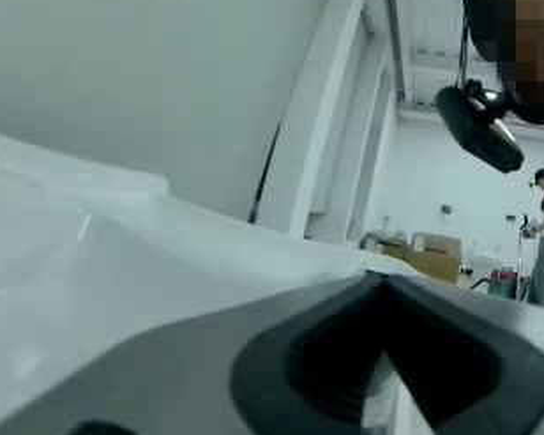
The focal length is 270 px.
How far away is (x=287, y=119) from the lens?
4.491 ft

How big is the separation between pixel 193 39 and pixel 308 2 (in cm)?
81.1

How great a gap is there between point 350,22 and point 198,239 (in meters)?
1.55

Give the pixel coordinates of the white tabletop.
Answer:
[89,179]

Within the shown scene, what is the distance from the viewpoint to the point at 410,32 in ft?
6.90

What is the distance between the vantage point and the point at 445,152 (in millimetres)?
3225

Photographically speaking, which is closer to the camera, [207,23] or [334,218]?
[207,23]

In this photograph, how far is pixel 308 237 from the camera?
2330mm

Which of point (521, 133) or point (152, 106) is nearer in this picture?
point (152, 106)

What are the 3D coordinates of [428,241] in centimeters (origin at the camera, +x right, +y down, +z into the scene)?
(156.4, 32.3, 247.7)

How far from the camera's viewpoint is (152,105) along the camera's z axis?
771 mm

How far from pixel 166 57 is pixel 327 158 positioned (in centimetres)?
149.6

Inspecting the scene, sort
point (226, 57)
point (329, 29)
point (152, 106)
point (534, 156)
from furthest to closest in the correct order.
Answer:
point (534, 156) > point (329, 29) > point (226, 57) > point (152, 106)

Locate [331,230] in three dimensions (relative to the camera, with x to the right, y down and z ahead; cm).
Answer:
(48.3, 12.1, 226.2)

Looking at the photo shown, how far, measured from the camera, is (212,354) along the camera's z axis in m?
0.08

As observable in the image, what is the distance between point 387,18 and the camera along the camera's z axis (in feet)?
5.87

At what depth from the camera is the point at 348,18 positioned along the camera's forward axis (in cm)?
124.0

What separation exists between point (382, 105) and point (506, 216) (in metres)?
2.54
